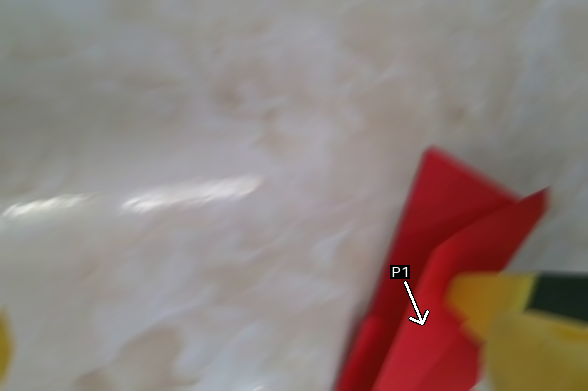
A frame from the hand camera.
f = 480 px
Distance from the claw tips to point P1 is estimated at 17 cm.
